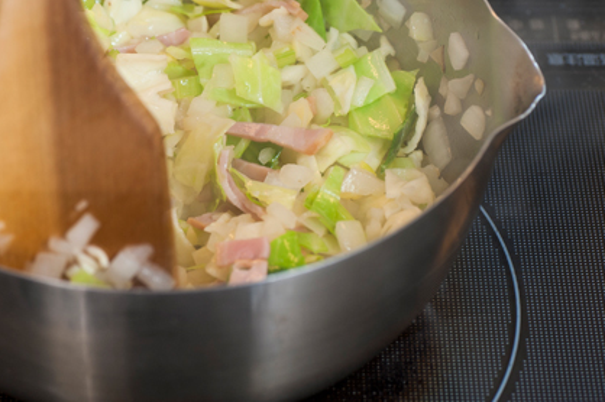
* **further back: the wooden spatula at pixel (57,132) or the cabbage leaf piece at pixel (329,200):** The cabbage leaf piece.
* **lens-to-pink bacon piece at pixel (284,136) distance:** 37.5 centimetres.
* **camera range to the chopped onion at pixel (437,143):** 38.2 centimetres.
